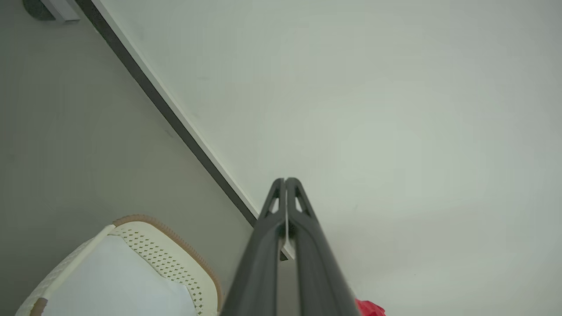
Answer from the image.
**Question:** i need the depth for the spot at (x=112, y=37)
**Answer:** 56.3 cm

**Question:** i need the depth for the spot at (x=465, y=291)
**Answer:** 100.4 cm

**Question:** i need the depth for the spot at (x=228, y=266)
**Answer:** 72.7 cm

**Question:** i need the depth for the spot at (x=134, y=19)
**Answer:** 54.2 cm

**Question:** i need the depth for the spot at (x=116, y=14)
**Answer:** 53.8 cm

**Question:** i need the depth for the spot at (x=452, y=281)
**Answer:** 97.4 cm

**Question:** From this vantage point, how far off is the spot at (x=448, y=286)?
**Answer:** 99.6 cm

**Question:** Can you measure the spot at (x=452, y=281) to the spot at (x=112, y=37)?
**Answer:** 161.8 cm

